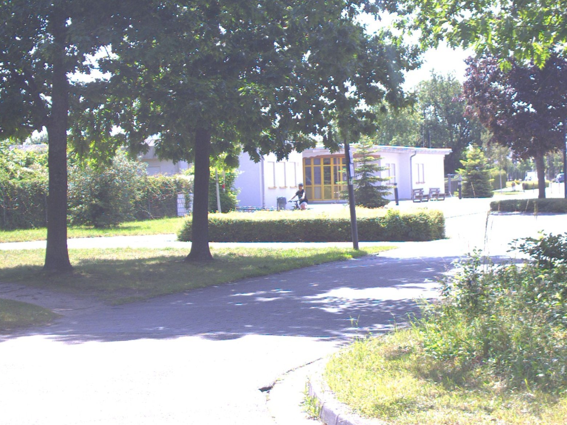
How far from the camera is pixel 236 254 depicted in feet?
93.9

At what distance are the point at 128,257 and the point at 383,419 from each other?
19502 millimetres

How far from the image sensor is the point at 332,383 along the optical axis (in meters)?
9.56

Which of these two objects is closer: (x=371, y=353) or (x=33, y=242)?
(x=371, y=353)

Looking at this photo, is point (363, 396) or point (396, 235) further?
point (396, 235)

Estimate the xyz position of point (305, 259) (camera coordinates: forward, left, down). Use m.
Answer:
(25.95, -0.47, 0.98)

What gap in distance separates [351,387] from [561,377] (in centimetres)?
154

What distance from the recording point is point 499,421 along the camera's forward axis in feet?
25.7

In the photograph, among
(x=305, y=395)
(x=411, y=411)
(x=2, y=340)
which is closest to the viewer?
(x=411, y=411)

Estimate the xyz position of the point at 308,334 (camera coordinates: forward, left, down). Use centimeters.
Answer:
(1400, -28, 137)

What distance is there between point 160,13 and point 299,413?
11.7 metres

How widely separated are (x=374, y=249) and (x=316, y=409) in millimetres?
19531

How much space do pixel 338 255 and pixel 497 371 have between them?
1767 cm

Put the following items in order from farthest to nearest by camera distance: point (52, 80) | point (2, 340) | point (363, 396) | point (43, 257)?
point (43, 257), point (52, 80), point (2, 340), point (363, 396)

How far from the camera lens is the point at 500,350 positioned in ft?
32.9

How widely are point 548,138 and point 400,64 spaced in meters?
28.6

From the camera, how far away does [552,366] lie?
363 inches

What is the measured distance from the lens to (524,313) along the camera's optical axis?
11388 mm

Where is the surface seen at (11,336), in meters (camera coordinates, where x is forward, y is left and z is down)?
(14.97, 3.27, 1.48)

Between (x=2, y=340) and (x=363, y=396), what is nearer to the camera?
(x=363, y=396)

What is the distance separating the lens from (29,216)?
42.1 metres

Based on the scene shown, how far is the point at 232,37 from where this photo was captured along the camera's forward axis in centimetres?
2254

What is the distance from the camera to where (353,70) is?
23438 mm
